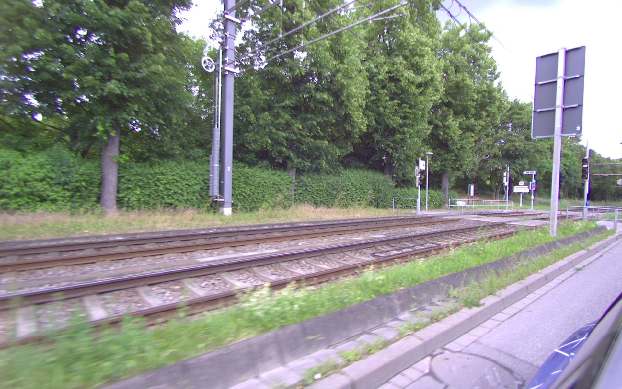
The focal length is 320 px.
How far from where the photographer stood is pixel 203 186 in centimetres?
1334

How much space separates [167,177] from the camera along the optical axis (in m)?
12.3

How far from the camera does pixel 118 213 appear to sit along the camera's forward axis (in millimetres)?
10852

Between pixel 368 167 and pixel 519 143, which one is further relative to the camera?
pixel 519 143

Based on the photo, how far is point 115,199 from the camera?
1156cm

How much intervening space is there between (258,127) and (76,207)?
7.58 metres

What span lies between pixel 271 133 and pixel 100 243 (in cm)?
906

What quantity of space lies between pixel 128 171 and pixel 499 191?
4941cm

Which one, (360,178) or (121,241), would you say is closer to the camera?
(121,241)

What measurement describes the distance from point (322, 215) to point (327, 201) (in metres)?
3.13

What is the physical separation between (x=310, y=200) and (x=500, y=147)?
122 ft

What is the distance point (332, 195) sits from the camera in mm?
17806

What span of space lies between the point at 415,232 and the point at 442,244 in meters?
2.33

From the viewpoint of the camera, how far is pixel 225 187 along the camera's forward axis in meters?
13.2

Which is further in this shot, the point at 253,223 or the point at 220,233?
the point at 253,223

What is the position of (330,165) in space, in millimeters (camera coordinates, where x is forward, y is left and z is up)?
(18389, -1354, 1400)

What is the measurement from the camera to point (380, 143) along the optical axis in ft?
64.2

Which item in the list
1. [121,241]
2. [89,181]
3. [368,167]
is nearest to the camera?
[121,241]

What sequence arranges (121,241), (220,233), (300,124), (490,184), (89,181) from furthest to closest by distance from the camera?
(490,184), (300,124), (89,181), (220,233), (121,241)

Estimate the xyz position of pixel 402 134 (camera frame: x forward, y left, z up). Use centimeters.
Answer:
(1936, -578, 329)

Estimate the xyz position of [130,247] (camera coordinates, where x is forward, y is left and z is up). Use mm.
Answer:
(7755, 4251, -1304)

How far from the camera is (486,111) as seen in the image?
25898mm

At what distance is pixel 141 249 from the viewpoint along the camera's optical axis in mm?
7715
